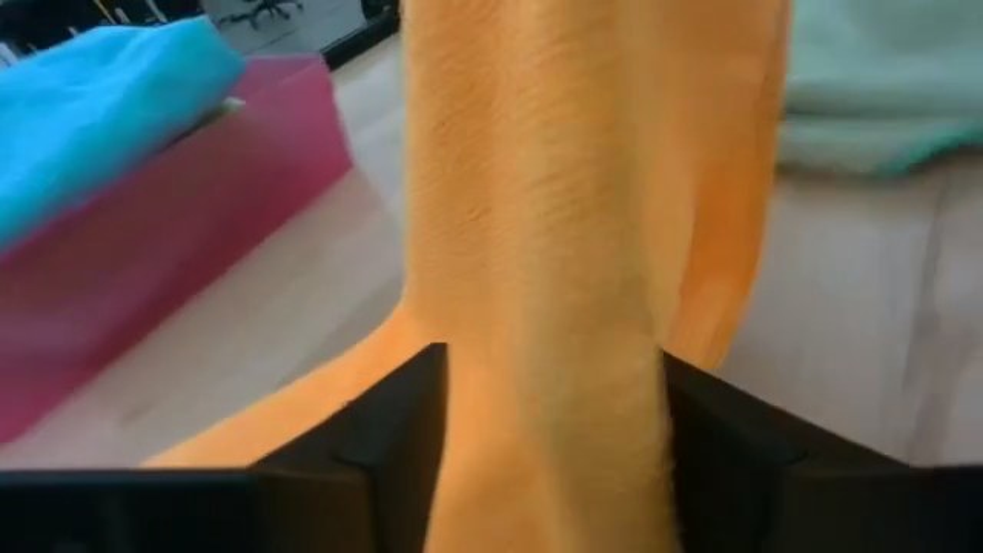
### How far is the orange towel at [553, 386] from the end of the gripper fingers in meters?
0.020 m

